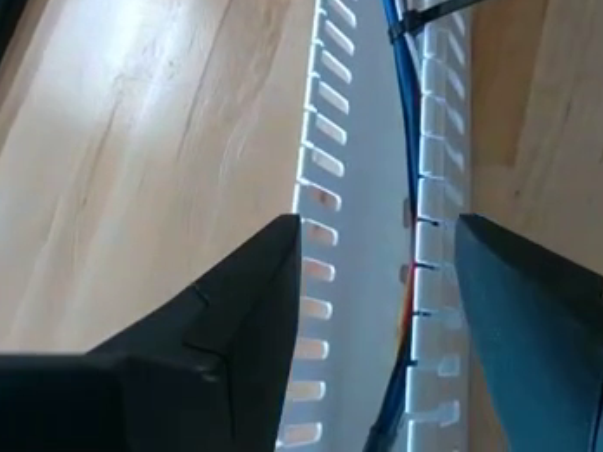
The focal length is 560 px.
The left-right offset of the white slotted duct with respect to the end effector is 0.1 cm left.
Measured along the approach axis, the fingertips are short of the white slotted duct by 10.4 cm.
